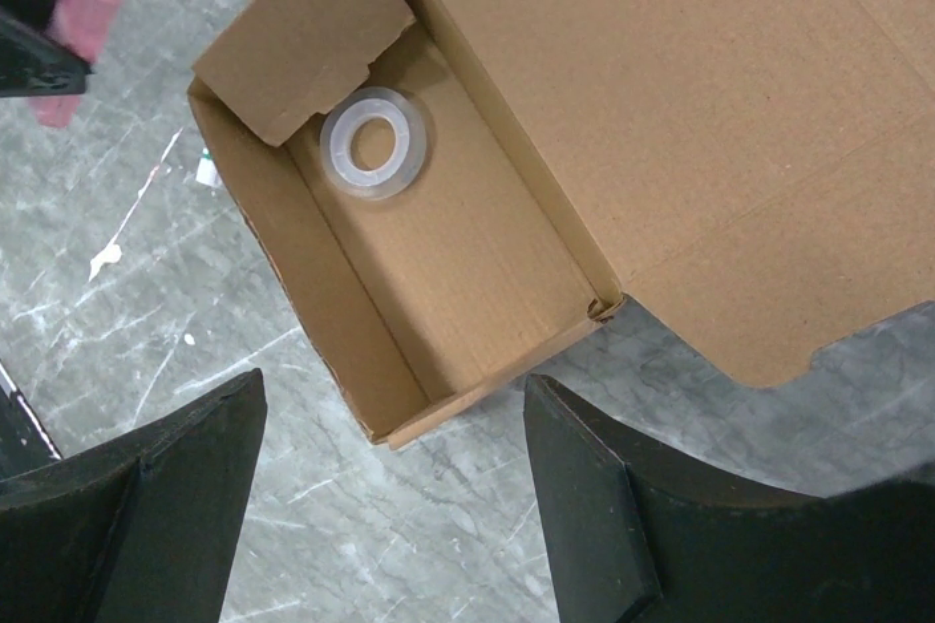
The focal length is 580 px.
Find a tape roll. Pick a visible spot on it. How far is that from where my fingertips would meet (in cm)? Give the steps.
Where the fingertips would meet: pixel (394, 388), depth ≈ 14.9 cm
Tape roll: pixel (372, 102), depth ≈ 26.3 cm
Forward = object depth − fingertip depth = 26.3 − 14.9 = 11.4 cm
Right of the fingertips ≈ -1.5 cm
Down from the fingertips ≈ -11.6 cm
Straight-line distance = √(forward² + right² + down²) = √(11.4² + (-1.5)² + (-11.6)²) = 16.3 cm
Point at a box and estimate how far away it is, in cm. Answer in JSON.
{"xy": [701, 158], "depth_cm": 16.7}
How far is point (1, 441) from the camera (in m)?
0.392
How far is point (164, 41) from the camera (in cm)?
32.5
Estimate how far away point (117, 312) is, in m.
0.345
